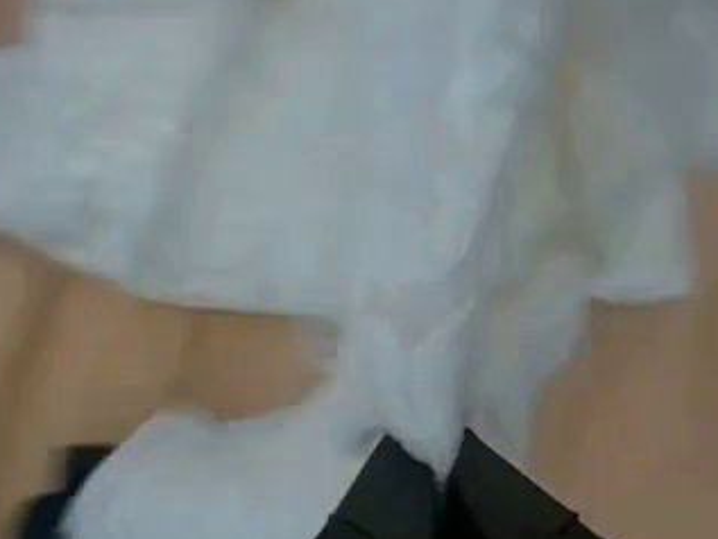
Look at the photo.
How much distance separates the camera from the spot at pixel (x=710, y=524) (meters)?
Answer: That's 0.341 m.
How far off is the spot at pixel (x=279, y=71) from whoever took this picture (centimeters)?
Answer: I'd estimate 37.7 cm.
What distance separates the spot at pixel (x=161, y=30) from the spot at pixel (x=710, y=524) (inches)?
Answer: The distance is about 14.4 in.
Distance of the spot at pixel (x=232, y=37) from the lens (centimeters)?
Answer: The camera is 37.8 cm from the spot at pixel (x=232, y=37).
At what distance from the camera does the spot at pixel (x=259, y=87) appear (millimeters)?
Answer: The camera is 377 mm from the spot at pixel (x=259, y=87).
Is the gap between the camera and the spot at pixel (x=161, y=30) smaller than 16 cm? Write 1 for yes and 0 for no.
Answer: 0
